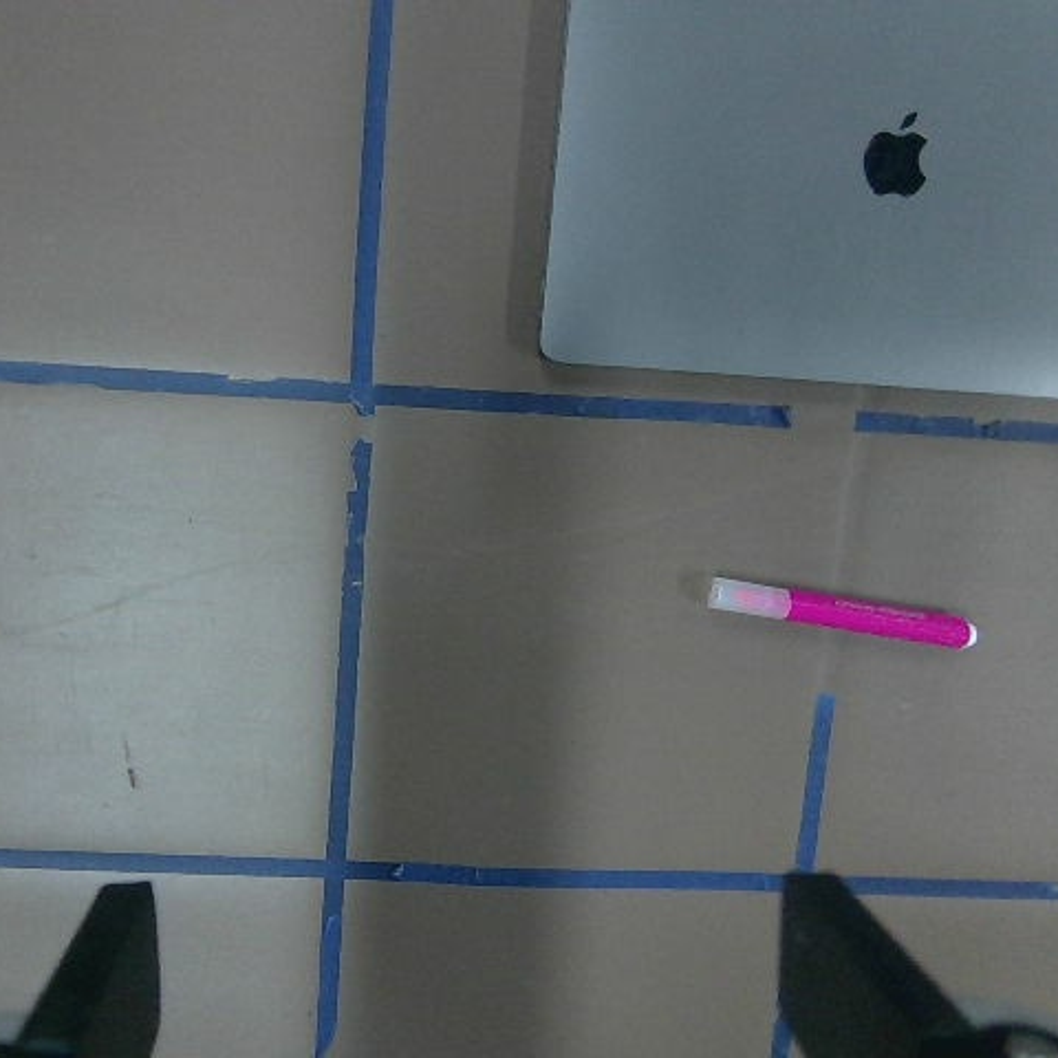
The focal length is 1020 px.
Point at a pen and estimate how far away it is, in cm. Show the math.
Pixel: (843, 618)
Endpoints: (709, 591), (976, 635)
Span in pixels = √((976 - 709)² + (635 - 591)²) = 271 px
Real span ≈ 13.4 cm
Distance = focal length × real span / span in pixels = 1020 × 13.4 / 271 = 50.4 cm
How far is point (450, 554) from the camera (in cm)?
49.4
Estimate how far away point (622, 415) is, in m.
0.487
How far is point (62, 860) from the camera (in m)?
0.509
